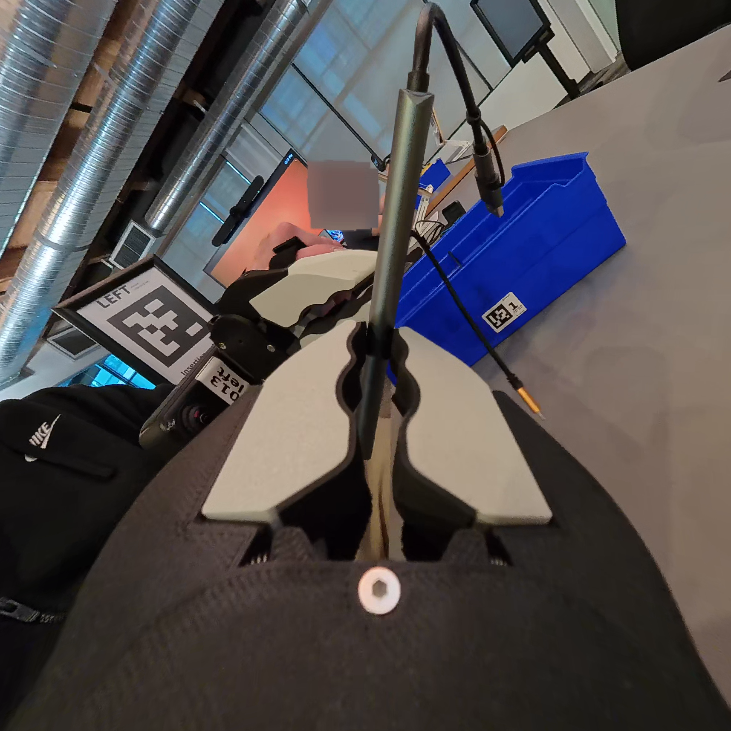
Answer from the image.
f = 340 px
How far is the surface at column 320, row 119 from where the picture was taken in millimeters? approx. 4395mm
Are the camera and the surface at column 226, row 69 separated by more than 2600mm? yes
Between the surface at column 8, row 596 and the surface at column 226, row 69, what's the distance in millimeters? approx. 5172mm
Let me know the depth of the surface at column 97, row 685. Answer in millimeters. approx. 43mm
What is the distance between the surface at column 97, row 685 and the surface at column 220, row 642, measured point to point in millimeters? approx. 14mm
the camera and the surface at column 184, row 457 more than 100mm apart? no
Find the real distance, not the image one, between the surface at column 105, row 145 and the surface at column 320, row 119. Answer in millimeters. approx. 2617mm
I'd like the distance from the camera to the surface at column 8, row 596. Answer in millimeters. approx. 281mm
